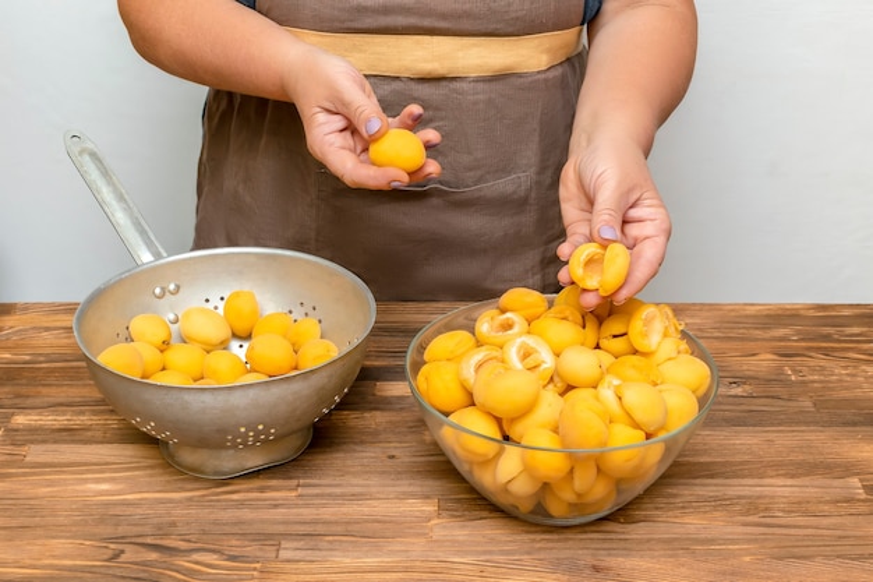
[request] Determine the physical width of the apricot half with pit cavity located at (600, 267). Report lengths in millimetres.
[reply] I'd put it at 46 mm.
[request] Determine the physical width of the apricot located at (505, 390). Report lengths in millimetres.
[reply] I'd put it at 46 mm.
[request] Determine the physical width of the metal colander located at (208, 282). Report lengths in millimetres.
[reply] I'd put it at 190 mm.
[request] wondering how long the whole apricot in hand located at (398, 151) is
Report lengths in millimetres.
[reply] Roughly 48 mm at its longest.
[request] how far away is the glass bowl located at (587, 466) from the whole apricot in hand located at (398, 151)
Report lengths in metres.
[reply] roughly 0.369 m
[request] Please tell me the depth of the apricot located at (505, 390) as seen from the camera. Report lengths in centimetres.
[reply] Its depth is about 109.9 cm.
